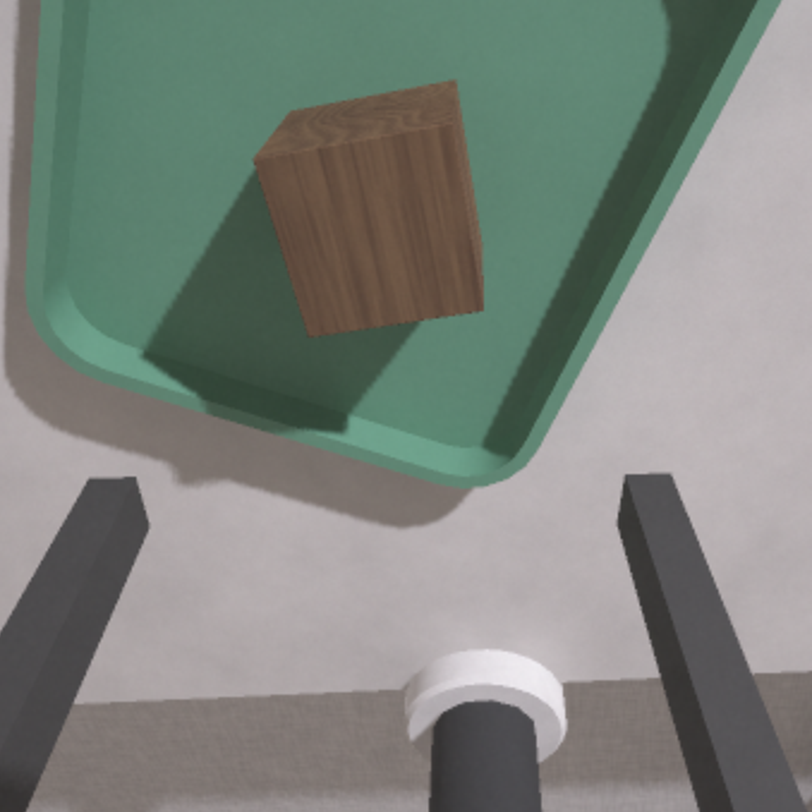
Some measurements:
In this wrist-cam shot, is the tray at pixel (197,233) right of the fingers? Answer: no
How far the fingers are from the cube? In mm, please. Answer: 110 millimetres
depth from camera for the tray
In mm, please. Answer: 291 millimetres
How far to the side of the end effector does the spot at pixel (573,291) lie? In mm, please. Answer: right: 63 millimetres
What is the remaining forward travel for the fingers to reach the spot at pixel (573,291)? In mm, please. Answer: 162 millimetres
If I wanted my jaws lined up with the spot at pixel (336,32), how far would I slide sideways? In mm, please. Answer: left: 21 millimetres
